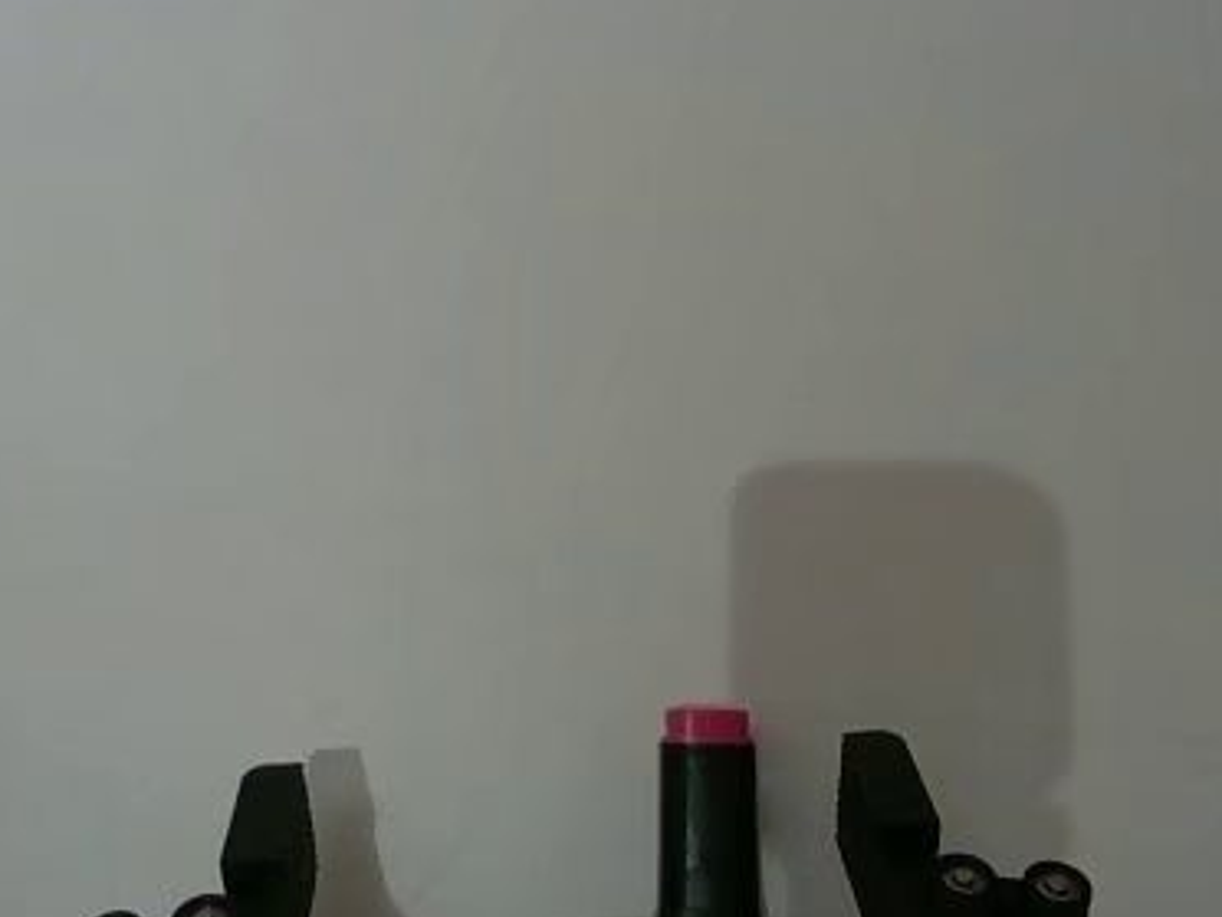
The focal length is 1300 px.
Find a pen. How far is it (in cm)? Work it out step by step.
Position in the image: (707, 882)
Edges: (658, 887), (760, 887)
Apparent span = 760 − 658 = 102 px
True span ≈ 1.5 cm
Depth = focal length × true span ÷ apparent span = 1300 × 1.5 ÷ 102 = 19.1 cm
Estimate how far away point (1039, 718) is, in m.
0.208
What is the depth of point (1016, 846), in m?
0.202
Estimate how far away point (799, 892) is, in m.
0.200
